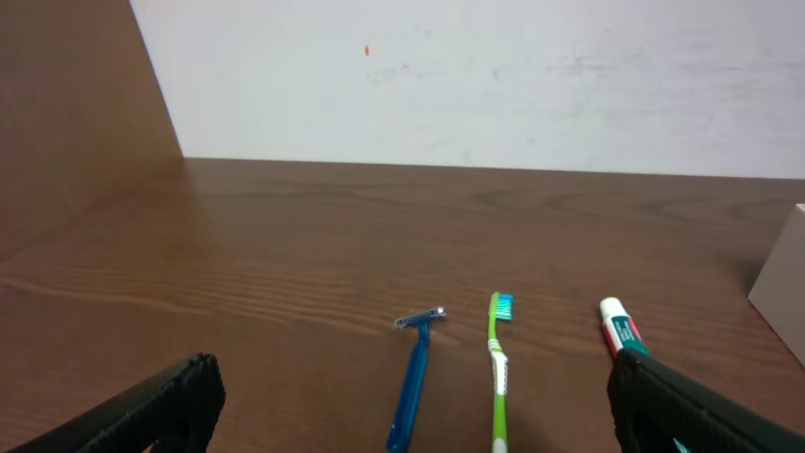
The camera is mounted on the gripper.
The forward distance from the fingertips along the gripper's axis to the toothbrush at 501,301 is 21 centimeters.
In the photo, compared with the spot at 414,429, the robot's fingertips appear higher.
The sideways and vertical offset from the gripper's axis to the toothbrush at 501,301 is 8 centimeters to the right and 14 centimeters down.
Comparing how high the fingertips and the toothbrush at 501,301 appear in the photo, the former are lower.
